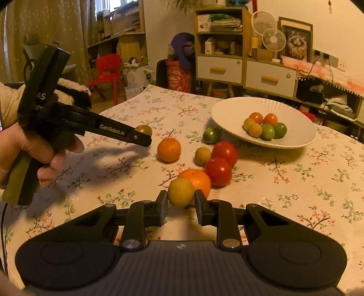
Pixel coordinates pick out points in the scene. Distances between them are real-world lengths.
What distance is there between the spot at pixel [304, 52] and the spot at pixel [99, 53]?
Approximately 230.6cm

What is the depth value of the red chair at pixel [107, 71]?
Approximately 151.2cm

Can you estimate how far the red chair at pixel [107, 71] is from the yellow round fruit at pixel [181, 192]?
Approximately 182.3cm

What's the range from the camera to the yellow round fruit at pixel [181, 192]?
Approximately 14.4cm

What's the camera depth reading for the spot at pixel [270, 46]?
Approximately 91.6cm

